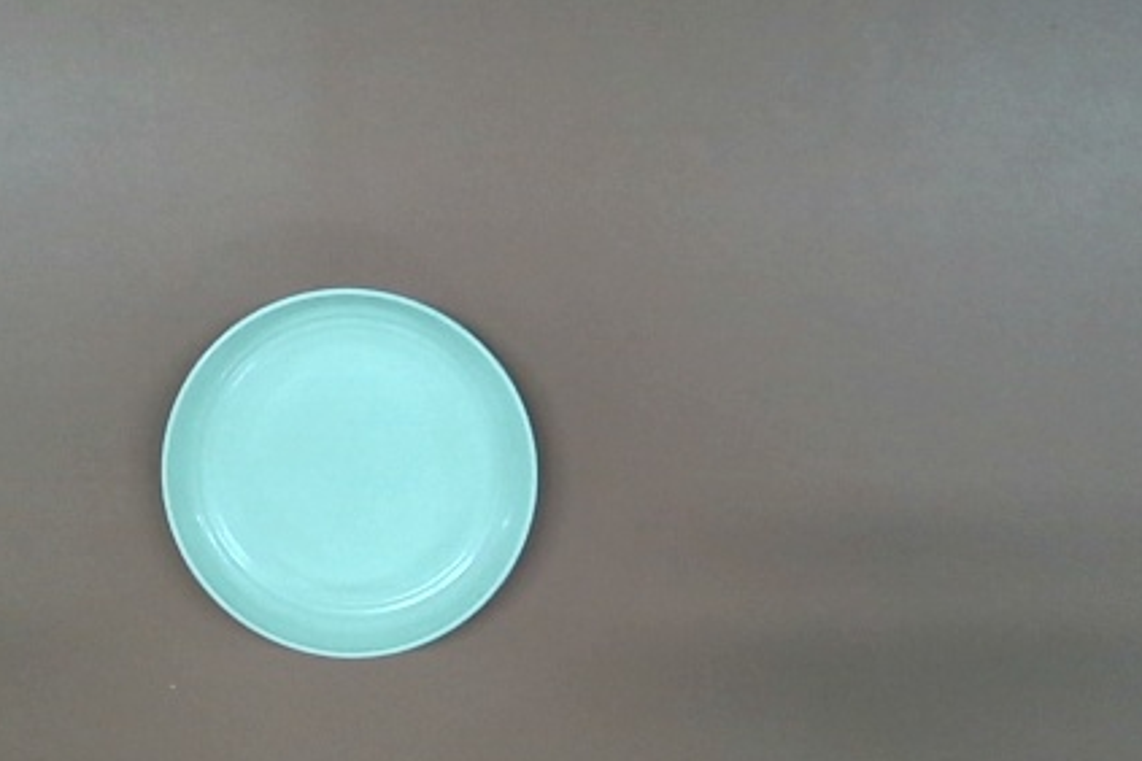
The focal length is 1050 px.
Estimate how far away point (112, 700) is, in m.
0.605
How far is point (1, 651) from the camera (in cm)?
60.2
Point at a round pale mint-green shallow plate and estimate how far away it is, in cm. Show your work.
Pixel: (349, 460)
Edge pixels: (163, 473), (535, 473)
Span in pixels = 535 − 163 = 372 px
Actual span ≈ 19.8 cm
Depth = focal length × actual span / span in pixels = 1050 × 19.8 / 372 = 55.9 cm
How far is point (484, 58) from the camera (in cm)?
54.0
